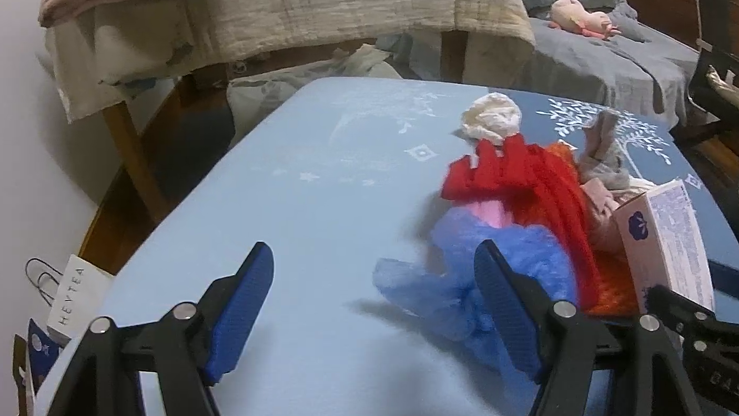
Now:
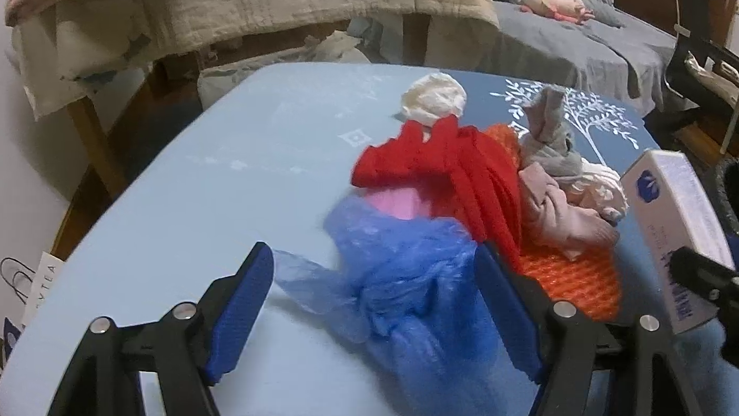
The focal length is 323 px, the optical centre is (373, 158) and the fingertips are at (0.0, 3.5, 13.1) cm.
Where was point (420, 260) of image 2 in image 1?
[525, 261]
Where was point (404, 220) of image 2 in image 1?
[498, 228]
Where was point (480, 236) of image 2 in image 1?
[562, 241]
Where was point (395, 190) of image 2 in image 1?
[483, 202]
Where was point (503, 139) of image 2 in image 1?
[564, 156]
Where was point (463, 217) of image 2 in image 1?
[548, 225]
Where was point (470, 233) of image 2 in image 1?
[556, 237]
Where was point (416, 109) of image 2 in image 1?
[476, 127]
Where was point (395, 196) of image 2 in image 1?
[484, 207]
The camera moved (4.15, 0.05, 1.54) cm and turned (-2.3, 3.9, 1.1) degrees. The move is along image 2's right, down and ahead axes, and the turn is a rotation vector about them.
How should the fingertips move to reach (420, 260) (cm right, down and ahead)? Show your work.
Match in image 1: (525, 261)
Lens distortion: too large to triangulate
Depth by eye ≈ 11.9 cm
Right of the camera ≈ 1.8 cm
Down from the camera ≈ 3.9 cm
Offset = (right, down, depth) - fingertips = (1.8, 3.9, 11.9) - (0.0, 3.5, 13.1) = (1.8, 0.4, -1.2) cm
Between the fingers? yes
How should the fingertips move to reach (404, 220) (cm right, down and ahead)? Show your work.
Match in image 1: (498, 228)
Lens distortion: too large to triangulate
Depth by eye ≈ 13.8 cm
Right of the camera = (x - centre x) × depth / focal length = (404 - 373) × 13.8 / 323 = 1.3 cm
Down from the camera = (y - centre y) × depth / focal length = (220 - 158) × 13.8 / 323 = 2.6 cm
Offset = (right, down, depth) - fingertips = (1.3, 2.6, 13.8) - (0.0, 3.5, 13.1) = (1.3, -0.9, 0.7) cm
Between the fingers? maybe
